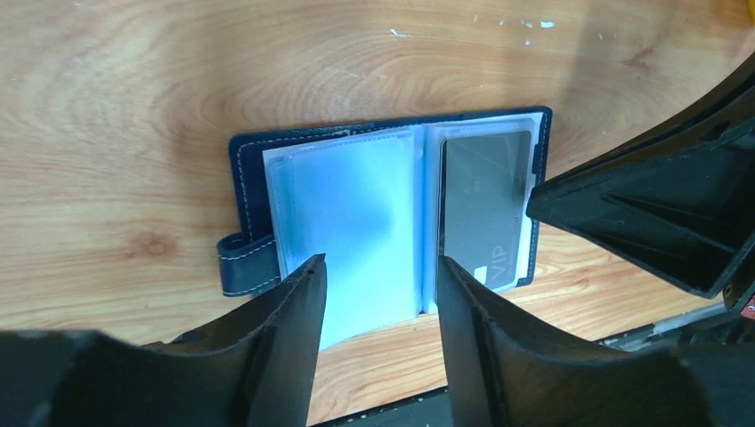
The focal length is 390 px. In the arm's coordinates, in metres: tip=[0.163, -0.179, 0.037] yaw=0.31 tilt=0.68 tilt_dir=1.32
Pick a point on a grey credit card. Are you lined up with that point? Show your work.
Grey credit card: at (483, 160)
Going straight down, the gripper lands at: (357, 238)
Offset right in the picture ≈ 0.062 m
Offset up in the picture ≈ 0.032 m
Picture right, in the arm's axes = (cos(yaw), sin(yaw)) = (cos(0.31), sin(0.31)) = (0.952, 0.305)
Picture up, in the arm's axes = (-sin(yaw), cos(yaw)) = (-0.305, 0.952)
Move = offset right × picture right + offset up × picture up = 0.062 × (0.952, 0.305) + 0.032 × (-0.305, 0.952) = (0.049, 0.049) m
Goal = tip + move = (0.163, -0.179) + (0.049, 0.049) = (0.212, -0.130) m
Length of the move = √(0.049² + 0.049²) = 0.069 m
Lined up (within 0.02 m)? 0.069 ≥ 0.02, so no
